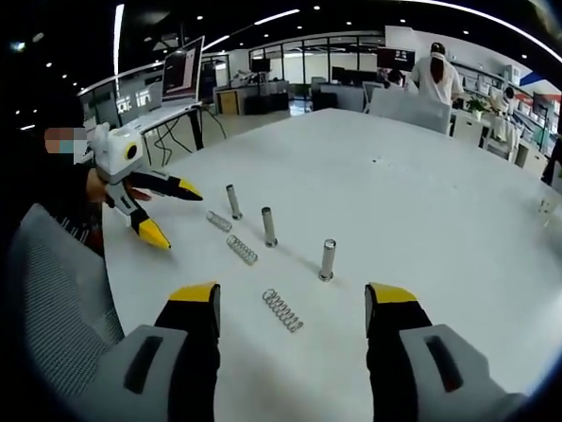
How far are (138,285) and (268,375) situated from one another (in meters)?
0.21

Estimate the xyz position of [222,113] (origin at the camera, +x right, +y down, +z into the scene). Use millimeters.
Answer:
(-1488, -2459, 4477)

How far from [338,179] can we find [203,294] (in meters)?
0.40

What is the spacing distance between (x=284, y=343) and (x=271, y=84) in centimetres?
492.7

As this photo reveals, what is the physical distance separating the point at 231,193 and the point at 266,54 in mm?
6394

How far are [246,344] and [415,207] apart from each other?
0.36m

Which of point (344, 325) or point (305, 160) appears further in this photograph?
point (305, 160)

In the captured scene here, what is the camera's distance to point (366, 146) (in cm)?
58.9

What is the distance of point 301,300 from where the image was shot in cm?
20.3

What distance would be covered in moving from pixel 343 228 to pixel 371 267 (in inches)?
3.23

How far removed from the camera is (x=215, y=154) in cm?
60.1

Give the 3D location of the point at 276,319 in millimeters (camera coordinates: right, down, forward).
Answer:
(-5, 112, 186)

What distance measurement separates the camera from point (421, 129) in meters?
0.84

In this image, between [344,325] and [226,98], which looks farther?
[226,98]

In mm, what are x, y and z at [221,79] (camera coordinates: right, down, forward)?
(-1829, -3986, 4931)

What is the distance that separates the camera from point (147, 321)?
0.569 feet

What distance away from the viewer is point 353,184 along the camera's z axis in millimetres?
405

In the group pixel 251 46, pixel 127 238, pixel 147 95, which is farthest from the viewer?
pixel 251 46

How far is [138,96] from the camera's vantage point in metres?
3.54

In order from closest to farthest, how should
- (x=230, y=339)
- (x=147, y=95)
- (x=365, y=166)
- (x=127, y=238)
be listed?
(x=230, y=339) < (x=127, y=238) < (x=365, y=166) < (x=147, y=95)

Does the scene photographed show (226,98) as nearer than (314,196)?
No

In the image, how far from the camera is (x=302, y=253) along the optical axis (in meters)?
0.26

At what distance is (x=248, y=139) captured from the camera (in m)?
0.69
